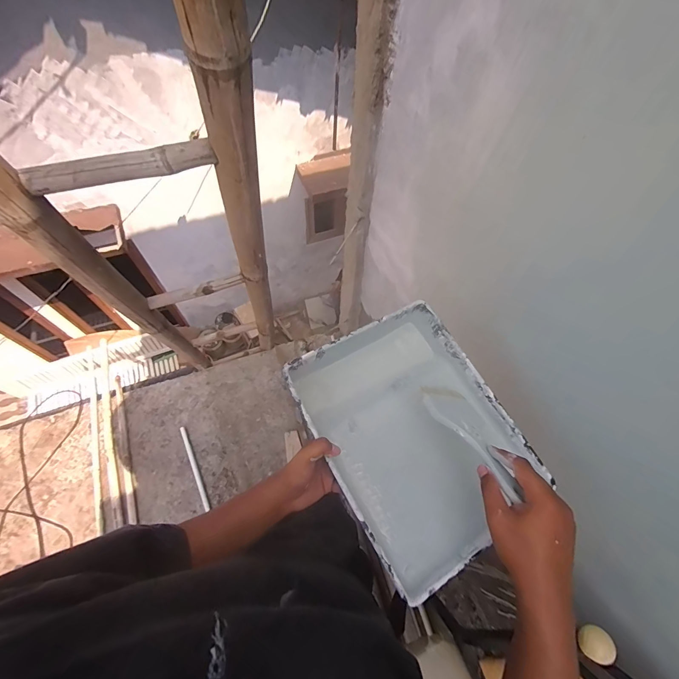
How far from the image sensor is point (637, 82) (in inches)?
13.27

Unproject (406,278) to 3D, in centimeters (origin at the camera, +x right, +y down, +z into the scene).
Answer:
(18.6, -17.2, 92.9)

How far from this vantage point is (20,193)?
45.2 cm

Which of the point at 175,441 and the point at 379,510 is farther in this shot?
the point at 175,441

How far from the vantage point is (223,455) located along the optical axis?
1504 mm

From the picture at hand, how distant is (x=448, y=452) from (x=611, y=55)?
0.522 meters

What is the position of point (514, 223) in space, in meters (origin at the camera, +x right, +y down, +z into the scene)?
(0.292, -0.195, 0.557)

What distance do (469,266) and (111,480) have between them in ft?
5.332

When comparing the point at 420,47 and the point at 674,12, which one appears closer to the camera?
the point at 674,12

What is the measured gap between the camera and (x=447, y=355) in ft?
1.917

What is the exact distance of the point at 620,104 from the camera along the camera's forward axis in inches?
14.16

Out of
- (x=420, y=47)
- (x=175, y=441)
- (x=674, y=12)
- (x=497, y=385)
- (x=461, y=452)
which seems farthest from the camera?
(x=175, y=441)

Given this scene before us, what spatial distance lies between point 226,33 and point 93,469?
1.709 metres

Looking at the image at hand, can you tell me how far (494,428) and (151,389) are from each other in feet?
5.337

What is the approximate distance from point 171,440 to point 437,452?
1365mm

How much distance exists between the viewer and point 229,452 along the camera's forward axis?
59.31 inches

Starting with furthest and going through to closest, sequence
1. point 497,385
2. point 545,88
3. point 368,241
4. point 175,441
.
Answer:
point 175,441
point 368,241
point 497,385
point 545,88

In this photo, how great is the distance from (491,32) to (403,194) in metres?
0.373

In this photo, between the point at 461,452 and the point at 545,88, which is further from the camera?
the point at 461,452

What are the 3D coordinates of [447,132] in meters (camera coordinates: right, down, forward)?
(0.190, -0.363, 0.584)

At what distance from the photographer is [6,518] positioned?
4.442ft

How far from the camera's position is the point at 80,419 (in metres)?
1.550

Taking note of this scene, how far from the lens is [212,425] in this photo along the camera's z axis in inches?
61.77
